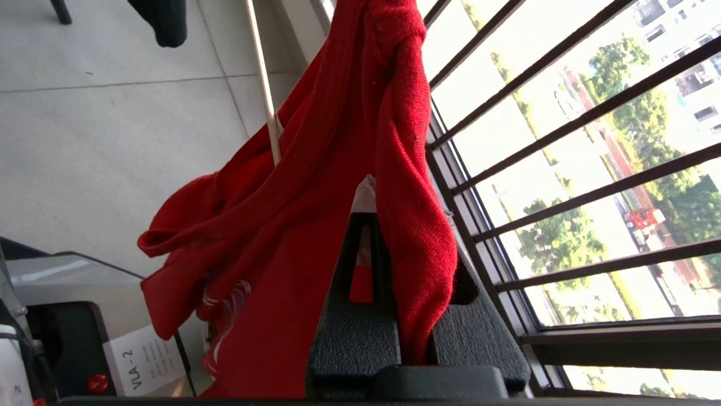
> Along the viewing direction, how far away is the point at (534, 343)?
89.4 centimetres
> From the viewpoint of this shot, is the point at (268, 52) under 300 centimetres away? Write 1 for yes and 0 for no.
1
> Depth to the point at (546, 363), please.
89.5 centimetres
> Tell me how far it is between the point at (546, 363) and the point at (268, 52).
124.7 centimetres
